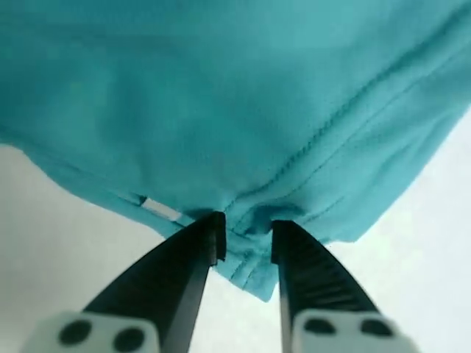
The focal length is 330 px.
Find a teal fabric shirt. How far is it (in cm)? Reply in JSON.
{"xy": [257, 110], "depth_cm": 12.4}
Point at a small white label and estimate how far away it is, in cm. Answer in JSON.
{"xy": [151, 205], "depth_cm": 13.7}
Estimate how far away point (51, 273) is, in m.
0.15
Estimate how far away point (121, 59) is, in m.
0.12
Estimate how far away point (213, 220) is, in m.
0.13
